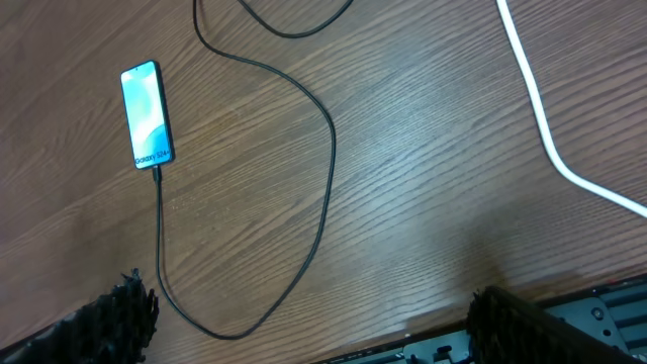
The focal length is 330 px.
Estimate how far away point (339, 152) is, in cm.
41.0
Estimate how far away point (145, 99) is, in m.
0.501
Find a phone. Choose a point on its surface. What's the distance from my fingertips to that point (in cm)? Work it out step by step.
Where the fingertips would meet: at (319, 301), depth: about 9.5 cm
Phone: at (143, 87), depth: about 50.1 cm
Ahead = object depth - fingertip depth = 50.1 - 9.5 = 40.6 cm
Right of the fingertips: about -27.3 cm
Down from the fingertips: about -17.8 cm
Total distance = sqrt(ahead^2 + right^2 + down^2) = sqrt(40.6^2 + (-27.3)^2 + (-17.8)^2) = 52.1 cm
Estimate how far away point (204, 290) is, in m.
0.487
